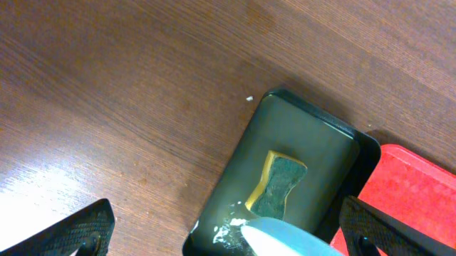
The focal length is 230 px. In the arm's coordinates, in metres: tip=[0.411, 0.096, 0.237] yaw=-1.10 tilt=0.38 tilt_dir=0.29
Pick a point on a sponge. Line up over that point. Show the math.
Sponge: at (283, 169)
Where the gripper would land: (216, 137)
Gap right in the image: about 0.095 m
Gap up in the image: about -0.041 m
Image right, in the arm's axes = (cos(yaw), sin(yaw)) = (cos(-1.10), sin(-1.10)) = (0.454, -0.891)
Image up, in the arm's axes = (-sin(yaw), cos(yaw)) = (0.891, 0.454)
Move = gap right * image right + gap up * image up = 0.095 * (0.454, -0.891) + (-0.041) * (0.891, 0.454) = (0.007, -0.103) m
Goal = tip + move = (0.411, 0.096) + (0.007, -0.103) = (0.418, -0.007) m
Length of the move = sqrt(0.007^2 + (-0.103)^2) = 0.103 m
Lined up before the move (within 0.02 m)? 0.103 >= 0.02, so no
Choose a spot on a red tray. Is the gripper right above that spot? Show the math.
Red tray: at (409, 189)
Where the gripper would land: (216, 137)
Gap right in the image: about 0.312 m
Gap up in the image: about -0.085 m
Image right, in the arm's axes = (cos(yaw), sin(yaw)) = (cos(-1.10), sin(-1.10)) = (0.454, -0.891)
Image up, in the arm's axes = (-sin(yaw), cos(yaw)) = (0.891, 0.454)
Move = gap right * image right + gap up * image up = 0.312 * (0.454, -0.891) + (-0.085) * (0.891, 0.454) = (0.066, -0.317) m
Goal = tip + move = (0.411, 0.096) + (0.066, -0.317) = (0.477, -0.221) m
Length of the move = sqrt(0.066^2 + (-0.317)^2) = 0.324 m
Lined up (within 0.02 m)? 0.324 >= 0.02, so no
